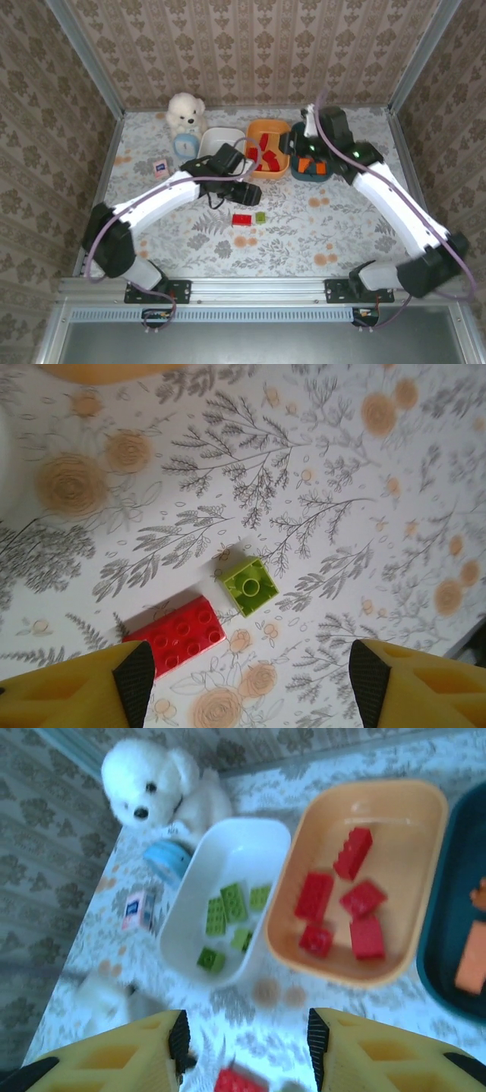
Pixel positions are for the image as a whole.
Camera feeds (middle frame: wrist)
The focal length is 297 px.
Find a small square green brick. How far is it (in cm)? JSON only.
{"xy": [250, 586], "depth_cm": 21.6}
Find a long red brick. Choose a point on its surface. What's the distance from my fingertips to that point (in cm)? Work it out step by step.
Where the fingertips would meet: at (251, 654), depth: about 9.4 cm
Long red brick: at (176, 635), depth: about 19.5 cm
Forward = object depth - fingertip depth = 19.5 - 9.4 = 10.1 cm
Right of the fingertips: about -4.8 cm
Down from the fingertips: about 2.5 cm
Straight-line distance = sqrt(forward^2 + right^2 + down^2) = sqrt(10.1^2 + (-4.8)^2 + 2.5^2) = 11.5 cm
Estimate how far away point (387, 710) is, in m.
0.07
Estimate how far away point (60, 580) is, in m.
0.19
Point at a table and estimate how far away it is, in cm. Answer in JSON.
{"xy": [340, 478], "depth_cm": 25.8}
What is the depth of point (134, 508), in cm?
20.2
